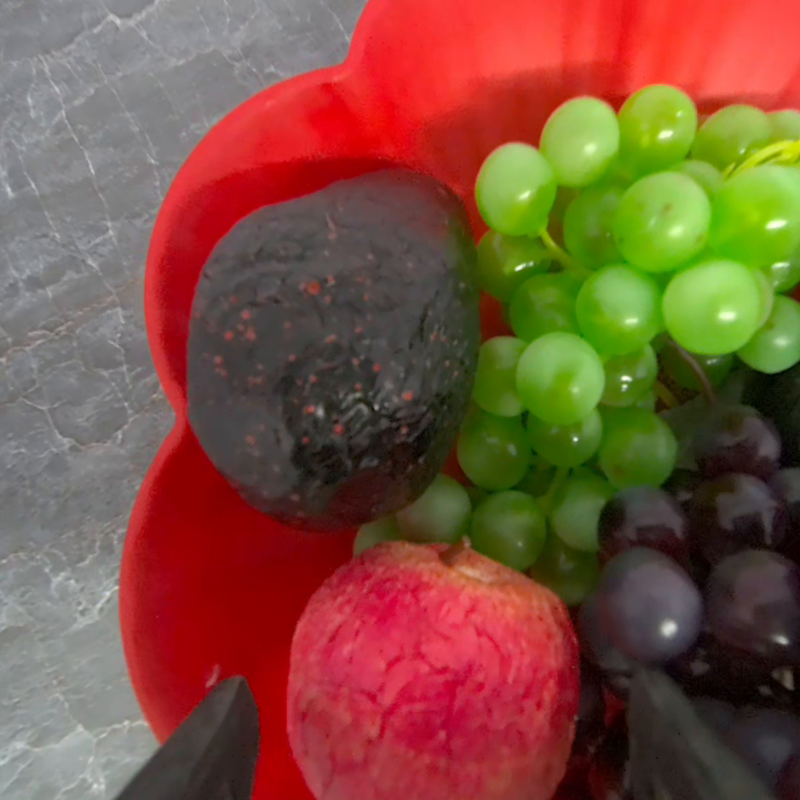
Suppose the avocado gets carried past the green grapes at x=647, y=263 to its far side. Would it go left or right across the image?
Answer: right
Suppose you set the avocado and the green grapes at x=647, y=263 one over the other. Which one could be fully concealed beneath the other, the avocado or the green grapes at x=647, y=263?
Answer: the green grapes
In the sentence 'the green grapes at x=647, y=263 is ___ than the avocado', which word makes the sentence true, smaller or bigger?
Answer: smaller
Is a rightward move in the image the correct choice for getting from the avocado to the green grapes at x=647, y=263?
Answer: yes
